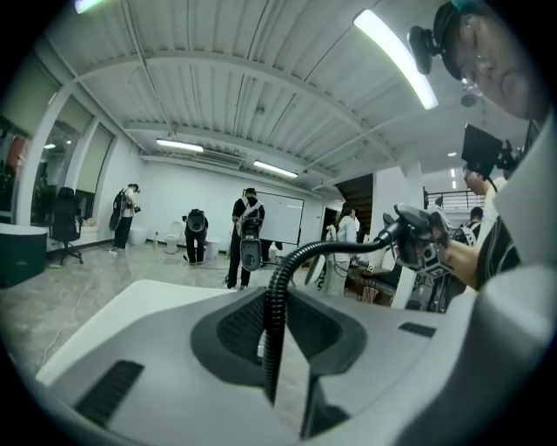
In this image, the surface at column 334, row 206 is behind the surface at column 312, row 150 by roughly 2.02 meters.
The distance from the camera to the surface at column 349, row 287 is 2.30 meters.
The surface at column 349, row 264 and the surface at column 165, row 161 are 4.66 meters apart.
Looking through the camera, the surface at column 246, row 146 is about 2.43 meters away.
